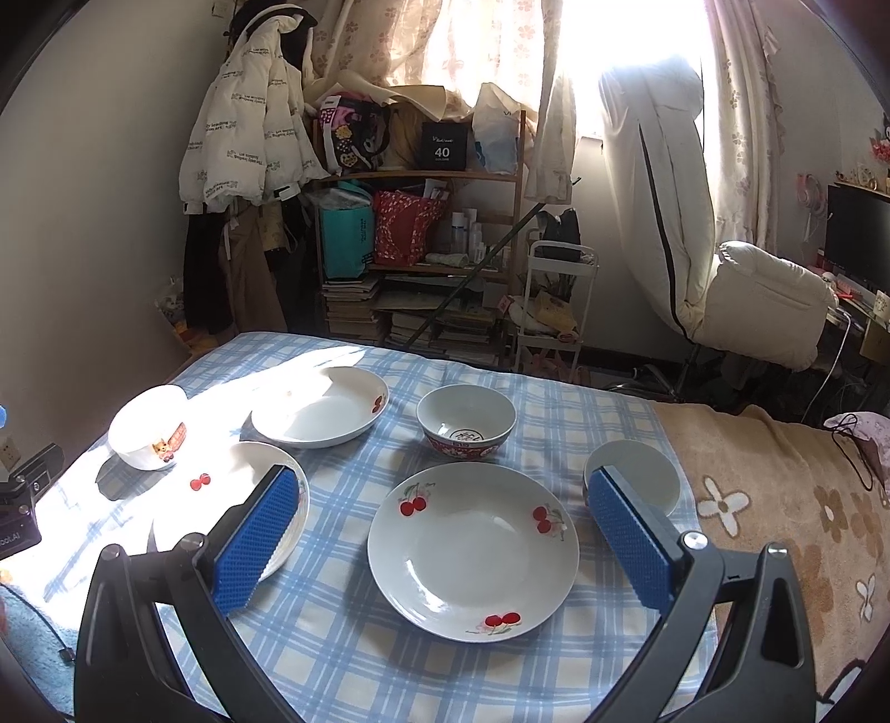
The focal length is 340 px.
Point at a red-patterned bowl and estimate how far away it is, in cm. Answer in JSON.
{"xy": [465, 421], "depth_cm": 43.2}
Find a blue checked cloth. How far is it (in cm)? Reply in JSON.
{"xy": [345, 639], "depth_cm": 20.6}
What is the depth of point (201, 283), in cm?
96.7
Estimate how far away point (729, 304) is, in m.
0.538
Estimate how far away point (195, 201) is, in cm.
74.7
